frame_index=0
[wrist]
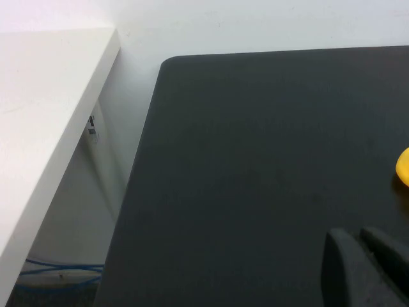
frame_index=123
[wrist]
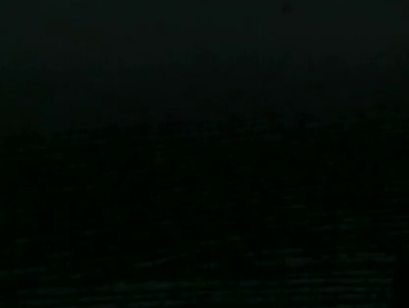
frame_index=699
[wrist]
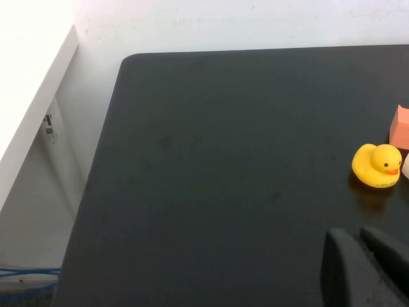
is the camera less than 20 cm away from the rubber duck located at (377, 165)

no

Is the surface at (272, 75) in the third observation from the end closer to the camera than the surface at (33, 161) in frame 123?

no

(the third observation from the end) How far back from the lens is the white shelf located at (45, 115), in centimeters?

50.4 cm

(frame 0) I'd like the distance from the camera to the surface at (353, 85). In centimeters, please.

58.7 cm

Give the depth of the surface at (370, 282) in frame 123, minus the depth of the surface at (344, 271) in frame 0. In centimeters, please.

25.5 cm

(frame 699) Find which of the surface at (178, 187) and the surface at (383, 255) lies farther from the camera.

the surface at (178, 187)

